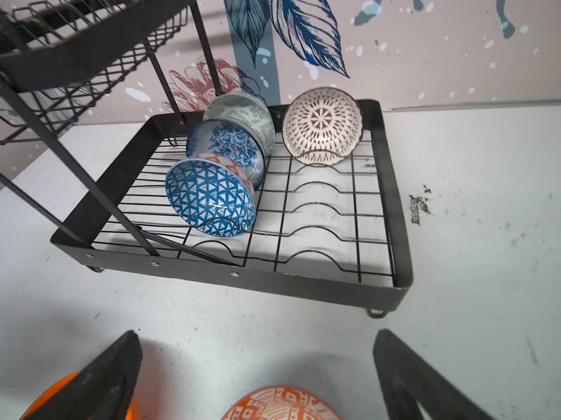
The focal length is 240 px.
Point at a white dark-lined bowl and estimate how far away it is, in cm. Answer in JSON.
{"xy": [322, 125], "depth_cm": 38.3}
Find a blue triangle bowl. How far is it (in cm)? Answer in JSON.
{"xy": [210, 198], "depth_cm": 31.1}
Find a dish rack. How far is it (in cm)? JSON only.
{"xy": [286, 280], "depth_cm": 22.0}
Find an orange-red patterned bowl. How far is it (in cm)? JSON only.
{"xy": [281, 405], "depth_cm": 17.3}
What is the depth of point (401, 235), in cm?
22.5
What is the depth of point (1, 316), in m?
0.326
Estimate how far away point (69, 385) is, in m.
0.067
